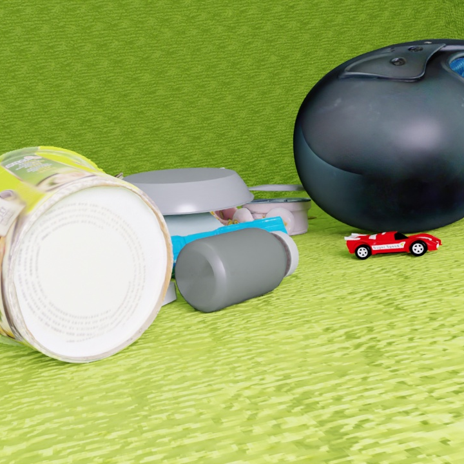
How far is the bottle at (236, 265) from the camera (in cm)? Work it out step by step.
Endpoints: (176, 283), (295, 244)
Actual size: about 10.6 cm
Size in pixels = sqrt((295 - 176)^2 + (283 - 244)^2) = 125 px
Focal length: about 590 px
Depth = focal length * actual size / size in pixels = 590 * 10.6 / 125 = 50.0 cm
